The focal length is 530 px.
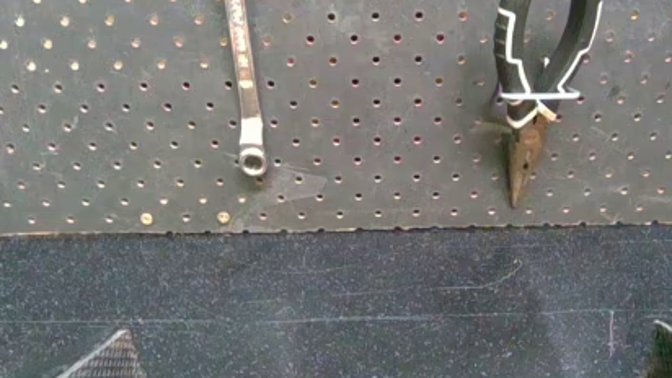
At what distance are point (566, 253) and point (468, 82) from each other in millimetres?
128

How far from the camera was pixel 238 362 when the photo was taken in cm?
28.5

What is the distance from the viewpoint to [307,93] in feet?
1.079

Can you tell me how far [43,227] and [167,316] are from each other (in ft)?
0.430

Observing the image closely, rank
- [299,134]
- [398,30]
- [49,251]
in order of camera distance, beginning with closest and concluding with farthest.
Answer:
[398,30] → [299,134] → [49,251]

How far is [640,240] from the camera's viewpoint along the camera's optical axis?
340mm

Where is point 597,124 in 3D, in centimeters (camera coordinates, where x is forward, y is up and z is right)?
(32.4, 4.1, 16.8)

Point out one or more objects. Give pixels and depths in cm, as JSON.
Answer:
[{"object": "wrench", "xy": [237, 23], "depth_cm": 30.3}, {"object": "pegboard", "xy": [33, 113], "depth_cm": 34.4}]

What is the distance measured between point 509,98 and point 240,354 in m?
0.202

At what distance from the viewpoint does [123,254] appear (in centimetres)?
36.2

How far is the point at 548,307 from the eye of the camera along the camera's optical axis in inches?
11.72

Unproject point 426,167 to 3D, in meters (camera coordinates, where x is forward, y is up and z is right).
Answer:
(0.345, 0.015, 0.060)

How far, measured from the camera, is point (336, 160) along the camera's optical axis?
347 millimetres

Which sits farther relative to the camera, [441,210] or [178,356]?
[441,210]

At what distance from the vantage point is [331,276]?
0.333 meters

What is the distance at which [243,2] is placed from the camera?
0.985 ft

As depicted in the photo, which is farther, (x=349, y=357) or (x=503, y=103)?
(x=503, y=103)

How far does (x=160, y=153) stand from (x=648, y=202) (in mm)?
328
